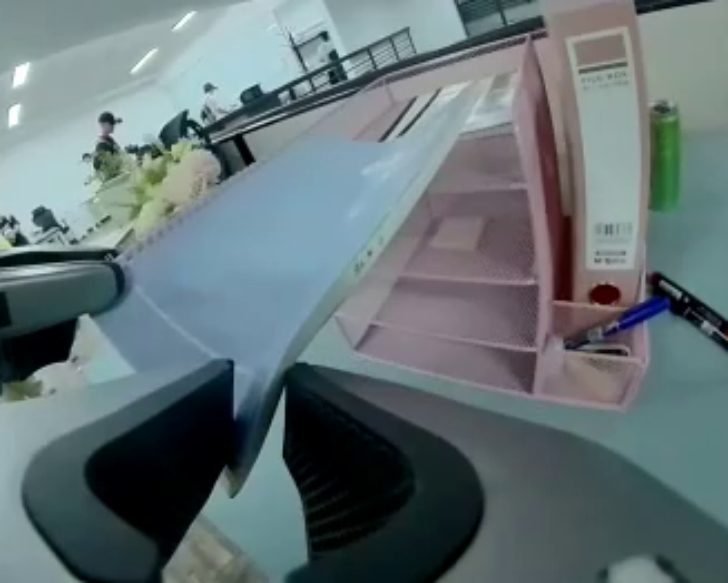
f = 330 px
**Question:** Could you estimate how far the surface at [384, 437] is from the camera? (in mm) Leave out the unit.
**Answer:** 77

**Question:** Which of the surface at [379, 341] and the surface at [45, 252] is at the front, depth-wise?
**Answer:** surface at [45, 252]

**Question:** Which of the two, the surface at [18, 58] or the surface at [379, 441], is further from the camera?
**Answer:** surface at [18, 58]

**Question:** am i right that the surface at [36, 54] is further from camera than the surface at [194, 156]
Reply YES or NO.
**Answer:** YES.

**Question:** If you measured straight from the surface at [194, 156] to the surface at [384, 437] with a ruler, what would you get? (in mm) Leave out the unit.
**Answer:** 457

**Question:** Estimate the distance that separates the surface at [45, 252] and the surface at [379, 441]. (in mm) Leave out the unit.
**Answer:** 240

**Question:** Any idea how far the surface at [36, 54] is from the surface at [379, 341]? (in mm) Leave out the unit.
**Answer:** 2954

